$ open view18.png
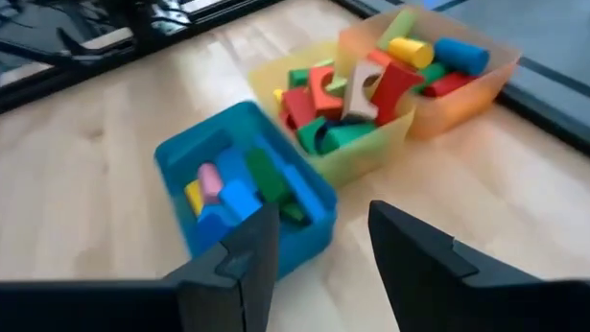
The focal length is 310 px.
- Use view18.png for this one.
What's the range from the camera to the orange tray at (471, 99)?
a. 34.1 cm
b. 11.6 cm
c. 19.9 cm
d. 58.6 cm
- a.
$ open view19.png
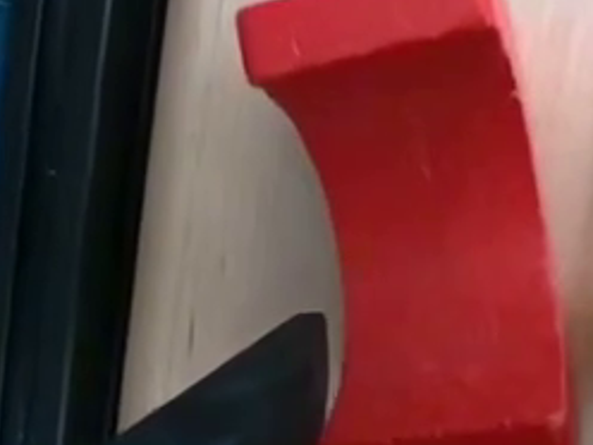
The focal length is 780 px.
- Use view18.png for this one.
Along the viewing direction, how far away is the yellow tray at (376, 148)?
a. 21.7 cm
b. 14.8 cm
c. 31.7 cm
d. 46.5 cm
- c.
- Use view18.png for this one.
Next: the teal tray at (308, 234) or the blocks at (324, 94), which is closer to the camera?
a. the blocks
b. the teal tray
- b.
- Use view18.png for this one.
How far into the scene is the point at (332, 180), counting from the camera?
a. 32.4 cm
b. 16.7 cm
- a.
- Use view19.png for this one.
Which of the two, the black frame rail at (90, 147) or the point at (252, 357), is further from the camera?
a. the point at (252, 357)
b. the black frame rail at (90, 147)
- b.
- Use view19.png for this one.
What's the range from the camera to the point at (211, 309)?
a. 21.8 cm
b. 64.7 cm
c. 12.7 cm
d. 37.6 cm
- c.
